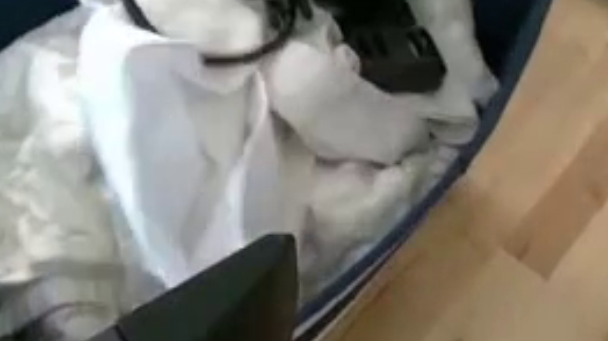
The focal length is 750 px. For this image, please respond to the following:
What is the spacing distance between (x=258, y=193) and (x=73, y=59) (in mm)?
144

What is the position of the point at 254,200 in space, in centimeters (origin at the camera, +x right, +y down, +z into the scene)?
(-2.2, 1.4, 35.6)

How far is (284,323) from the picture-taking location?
10.2 centimetres

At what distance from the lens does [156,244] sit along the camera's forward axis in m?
0.361

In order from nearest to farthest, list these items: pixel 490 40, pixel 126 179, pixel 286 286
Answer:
pixel 286 286 → pixel 126 179 → pixel 490 40

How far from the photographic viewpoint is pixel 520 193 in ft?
2.059

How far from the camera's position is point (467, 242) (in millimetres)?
603

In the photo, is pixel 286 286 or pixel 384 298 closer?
pixel 286 286

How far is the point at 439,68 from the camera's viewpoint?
1.358ft

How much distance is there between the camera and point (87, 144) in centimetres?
40.1

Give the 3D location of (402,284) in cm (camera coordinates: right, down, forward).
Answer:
(7.8, 8.8, 58.5)

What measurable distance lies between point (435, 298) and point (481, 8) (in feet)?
0.735

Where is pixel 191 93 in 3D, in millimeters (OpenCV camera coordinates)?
(-52, -36, 361)

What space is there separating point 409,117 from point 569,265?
26.9 centimetres

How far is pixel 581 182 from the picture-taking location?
2.074 feet

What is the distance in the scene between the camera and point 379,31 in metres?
0.415

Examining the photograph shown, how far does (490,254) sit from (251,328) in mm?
535

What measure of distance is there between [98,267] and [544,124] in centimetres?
43.9

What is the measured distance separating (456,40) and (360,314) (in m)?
0.235

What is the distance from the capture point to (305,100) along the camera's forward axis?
0.373 meters

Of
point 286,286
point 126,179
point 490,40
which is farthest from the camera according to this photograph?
point 490,40

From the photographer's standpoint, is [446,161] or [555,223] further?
[555,223]

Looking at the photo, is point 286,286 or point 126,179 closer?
point 286,286
